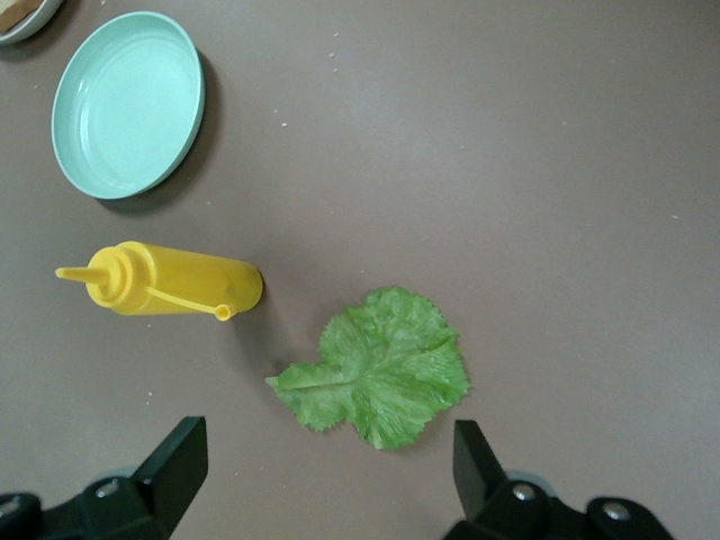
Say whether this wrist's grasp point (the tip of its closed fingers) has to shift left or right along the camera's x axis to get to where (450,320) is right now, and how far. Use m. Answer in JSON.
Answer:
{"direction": "right", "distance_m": 0.081}

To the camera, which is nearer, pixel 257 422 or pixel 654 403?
pixel 654 403

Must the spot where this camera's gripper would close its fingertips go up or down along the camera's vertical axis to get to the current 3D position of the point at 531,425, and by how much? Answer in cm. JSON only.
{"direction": "down", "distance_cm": 5.4}

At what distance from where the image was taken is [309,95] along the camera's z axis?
0.407 metres

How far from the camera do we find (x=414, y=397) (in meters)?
0.335

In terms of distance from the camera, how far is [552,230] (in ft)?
1.081

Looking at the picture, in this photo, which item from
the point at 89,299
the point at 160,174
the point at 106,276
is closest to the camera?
the point at 106,276

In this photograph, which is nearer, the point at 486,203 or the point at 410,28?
the point at 486,203

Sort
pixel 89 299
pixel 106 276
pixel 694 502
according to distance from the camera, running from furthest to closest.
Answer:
pixel 89 299, pixel 694 502, pixel 106 276

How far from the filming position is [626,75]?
0.323m

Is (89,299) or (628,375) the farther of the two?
(89,299)

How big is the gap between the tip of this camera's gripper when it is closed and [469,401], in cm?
20.0

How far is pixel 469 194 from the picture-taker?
35.2cm

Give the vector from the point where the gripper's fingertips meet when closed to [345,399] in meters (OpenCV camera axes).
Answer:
(-0.003, 0.044, 0.190)

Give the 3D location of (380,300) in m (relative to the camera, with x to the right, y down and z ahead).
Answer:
(0.015, 0.024, 0.359)

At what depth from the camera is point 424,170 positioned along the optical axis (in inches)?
14.38

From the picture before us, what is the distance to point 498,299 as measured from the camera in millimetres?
337

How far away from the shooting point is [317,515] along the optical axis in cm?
36.6

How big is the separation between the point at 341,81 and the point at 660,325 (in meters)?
0.326

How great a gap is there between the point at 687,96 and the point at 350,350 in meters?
0.311

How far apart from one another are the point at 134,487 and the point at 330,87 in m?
0.370

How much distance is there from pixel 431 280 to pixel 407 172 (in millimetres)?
94

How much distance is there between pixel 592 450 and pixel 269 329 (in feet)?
0.902

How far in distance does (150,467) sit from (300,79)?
0.378 metres

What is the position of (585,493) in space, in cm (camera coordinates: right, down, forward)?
(15.8, 15.7, 30.6)

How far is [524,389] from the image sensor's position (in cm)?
32.5

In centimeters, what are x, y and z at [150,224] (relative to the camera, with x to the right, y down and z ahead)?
(-22.3, -5.0, 45.4)
